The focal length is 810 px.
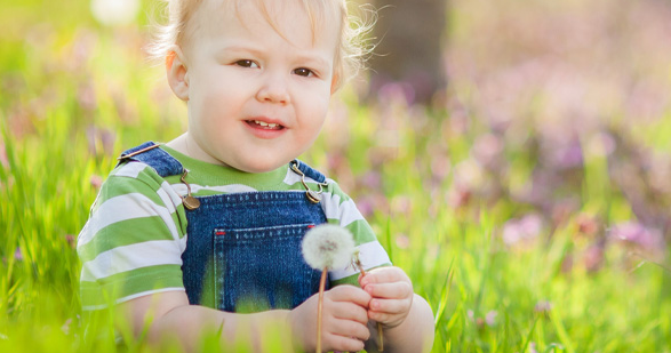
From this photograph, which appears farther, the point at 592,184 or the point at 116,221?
the point at 592,184

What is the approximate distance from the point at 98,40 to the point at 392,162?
9.77 ft

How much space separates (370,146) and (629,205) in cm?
155

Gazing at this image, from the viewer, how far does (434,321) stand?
232 centimetres

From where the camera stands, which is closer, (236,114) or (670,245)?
(236,114)

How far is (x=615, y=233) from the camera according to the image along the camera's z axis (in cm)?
350

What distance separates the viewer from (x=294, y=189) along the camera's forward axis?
2.36m

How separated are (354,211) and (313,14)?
24.6 inches

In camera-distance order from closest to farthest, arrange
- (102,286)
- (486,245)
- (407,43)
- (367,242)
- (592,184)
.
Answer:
1. (102,286)
2. (367,242)
3. (486,245)
4. (592,184)
5. (407,43)

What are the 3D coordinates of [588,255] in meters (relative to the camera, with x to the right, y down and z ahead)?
(1.13, 0.35, 3.73)

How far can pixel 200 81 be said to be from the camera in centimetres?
216

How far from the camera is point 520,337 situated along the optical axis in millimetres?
2756

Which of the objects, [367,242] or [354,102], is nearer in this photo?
[367,242]

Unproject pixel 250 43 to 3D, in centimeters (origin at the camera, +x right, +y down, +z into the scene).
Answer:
(-22, -35, 212)

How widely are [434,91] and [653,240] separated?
2576 mm

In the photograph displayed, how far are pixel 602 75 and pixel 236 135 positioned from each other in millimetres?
7167

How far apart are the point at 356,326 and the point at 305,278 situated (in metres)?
0.40

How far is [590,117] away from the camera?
255 inches

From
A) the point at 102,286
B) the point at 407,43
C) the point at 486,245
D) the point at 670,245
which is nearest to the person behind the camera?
the point at 102,286

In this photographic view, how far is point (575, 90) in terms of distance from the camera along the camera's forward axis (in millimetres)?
7087

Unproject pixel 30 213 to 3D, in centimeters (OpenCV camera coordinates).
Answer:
(-96, 11, 249)

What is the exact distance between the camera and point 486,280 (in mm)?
3018

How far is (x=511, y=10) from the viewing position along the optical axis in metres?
11.8
